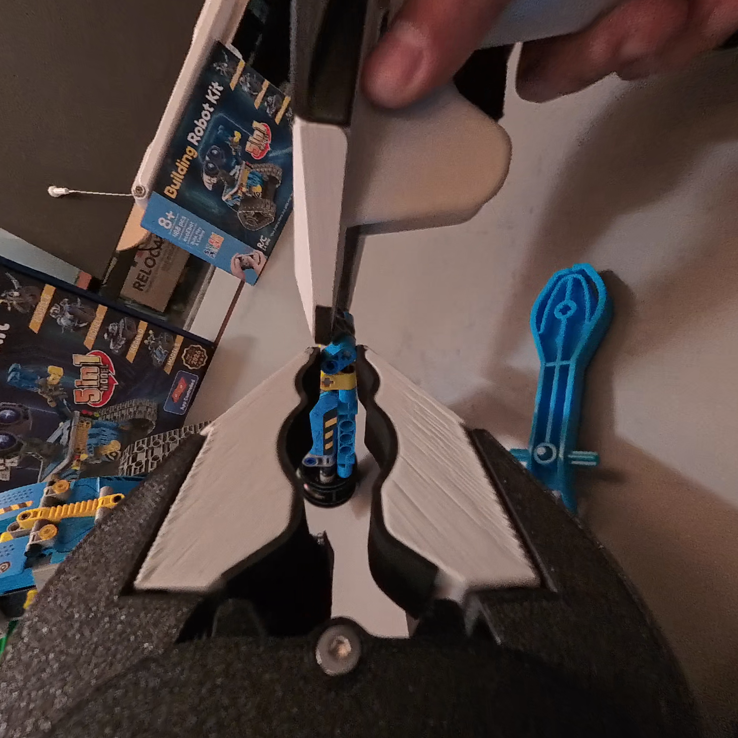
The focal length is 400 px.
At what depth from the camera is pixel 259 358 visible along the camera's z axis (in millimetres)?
379

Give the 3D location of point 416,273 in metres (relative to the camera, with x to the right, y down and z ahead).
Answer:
(0.027, -0.055, 0.239)

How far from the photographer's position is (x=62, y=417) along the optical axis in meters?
0.40

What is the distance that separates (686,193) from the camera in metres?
0.14

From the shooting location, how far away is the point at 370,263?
282mm

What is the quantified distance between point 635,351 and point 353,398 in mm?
95

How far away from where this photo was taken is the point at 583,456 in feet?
0.41

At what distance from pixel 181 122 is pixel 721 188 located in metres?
0.42

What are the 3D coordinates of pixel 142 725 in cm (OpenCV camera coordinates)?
(-2.6, 4.0, 4.1)

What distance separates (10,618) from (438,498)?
11.62 inches

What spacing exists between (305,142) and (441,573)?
0.11 metres

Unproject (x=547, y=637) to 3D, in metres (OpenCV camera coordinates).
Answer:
(0.025, 0.038, 0.056)

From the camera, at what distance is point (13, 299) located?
363mm

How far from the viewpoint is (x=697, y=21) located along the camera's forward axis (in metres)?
0.12

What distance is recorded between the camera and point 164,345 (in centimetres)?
45.9

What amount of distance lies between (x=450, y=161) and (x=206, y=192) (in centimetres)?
37.1

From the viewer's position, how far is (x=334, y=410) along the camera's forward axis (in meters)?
0.15
